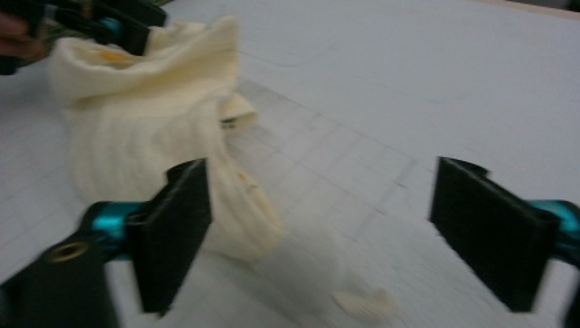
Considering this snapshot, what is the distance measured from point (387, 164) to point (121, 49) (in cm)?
20.6

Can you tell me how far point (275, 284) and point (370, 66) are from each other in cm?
20.6

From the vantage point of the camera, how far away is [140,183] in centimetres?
15.3

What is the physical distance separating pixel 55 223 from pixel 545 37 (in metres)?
0.422

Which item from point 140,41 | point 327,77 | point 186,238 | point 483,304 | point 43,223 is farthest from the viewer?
point 327,77

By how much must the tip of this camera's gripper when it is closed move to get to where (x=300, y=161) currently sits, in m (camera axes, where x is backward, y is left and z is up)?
(-0.087, 0.002, 0.008)

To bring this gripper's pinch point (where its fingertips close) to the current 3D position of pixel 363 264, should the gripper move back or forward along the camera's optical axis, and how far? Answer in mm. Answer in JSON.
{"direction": "forward", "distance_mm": 38}

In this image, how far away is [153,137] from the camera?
0.158 m

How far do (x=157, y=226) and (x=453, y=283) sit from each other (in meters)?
0.137

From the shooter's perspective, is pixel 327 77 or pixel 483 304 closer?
pixel 483 304

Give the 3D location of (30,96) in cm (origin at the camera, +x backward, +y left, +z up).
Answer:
(-28.4, 24.9, 6.5)

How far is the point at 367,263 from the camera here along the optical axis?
150mm

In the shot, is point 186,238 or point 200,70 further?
point 200,70

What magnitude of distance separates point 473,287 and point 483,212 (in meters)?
0.084

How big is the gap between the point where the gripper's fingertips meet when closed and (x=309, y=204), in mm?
67

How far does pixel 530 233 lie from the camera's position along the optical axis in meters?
0.064

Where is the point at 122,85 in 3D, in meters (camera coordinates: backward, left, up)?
(-0.186, 0.105, 0.049)

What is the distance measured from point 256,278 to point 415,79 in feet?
0.663

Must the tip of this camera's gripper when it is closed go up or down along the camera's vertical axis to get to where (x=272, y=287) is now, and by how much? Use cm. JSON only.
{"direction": "down", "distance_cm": 5.5}

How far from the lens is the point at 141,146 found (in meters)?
0.156

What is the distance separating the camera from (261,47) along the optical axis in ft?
1.012

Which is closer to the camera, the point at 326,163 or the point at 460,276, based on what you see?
the point at 460,276

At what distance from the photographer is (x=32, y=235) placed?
0.585 ft

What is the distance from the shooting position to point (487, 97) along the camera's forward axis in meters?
0.226

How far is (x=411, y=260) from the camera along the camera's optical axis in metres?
0.149

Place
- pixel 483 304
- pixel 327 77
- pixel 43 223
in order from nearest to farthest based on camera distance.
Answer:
1. pixel 483 304
2. pixel 43 223
3. pixel 327 77

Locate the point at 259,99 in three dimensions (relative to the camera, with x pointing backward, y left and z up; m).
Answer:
(-0.249, 0.026, 0.054)
